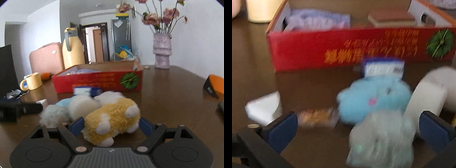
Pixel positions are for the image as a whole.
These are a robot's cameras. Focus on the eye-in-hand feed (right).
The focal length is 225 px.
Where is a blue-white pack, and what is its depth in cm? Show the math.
Location: (383, 66)
Opposite edges: (361, 67), (403, 68)
Size in the image = √((403 - 361)² + (68 - 67)²) = 42 px
Physical size ≈ 5.6 cm
Depth = focal length · physical size / size in the image = 225 · 5.6 / 42 = 30.0 cm
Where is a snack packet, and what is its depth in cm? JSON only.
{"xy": [316, 117], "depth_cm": 25.1}
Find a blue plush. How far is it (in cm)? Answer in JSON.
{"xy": [376, 99], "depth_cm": 24.2}
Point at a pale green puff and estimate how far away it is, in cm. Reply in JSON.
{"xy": [380, 146], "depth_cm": 17.9}
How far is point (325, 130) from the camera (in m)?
0.248
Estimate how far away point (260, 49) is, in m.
0.427
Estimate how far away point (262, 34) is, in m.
0.491
